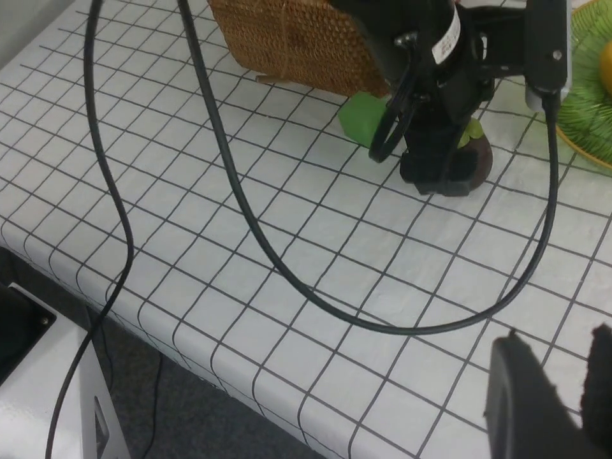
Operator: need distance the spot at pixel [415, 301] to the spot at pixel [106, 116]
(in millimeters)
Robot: It comes to 485 millimeters.
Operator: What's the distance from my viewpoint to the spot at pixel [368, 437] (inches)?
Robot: The spot at pixel [368, 437] sits about 16.6 inches away.
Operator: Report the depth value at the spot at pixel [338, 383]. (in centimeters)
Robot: The spot at pixel [338, 383] sits about 45.2 centimeters away.
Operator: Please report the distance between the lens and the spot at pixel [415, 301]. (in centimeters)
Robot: I'd say 47.0 centimeters.
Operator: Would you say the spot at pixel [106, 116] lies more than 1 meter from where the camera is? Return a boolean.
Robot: false
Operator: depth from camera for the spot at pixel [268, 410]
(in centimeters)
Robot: Depth: 47.9 centimeters.
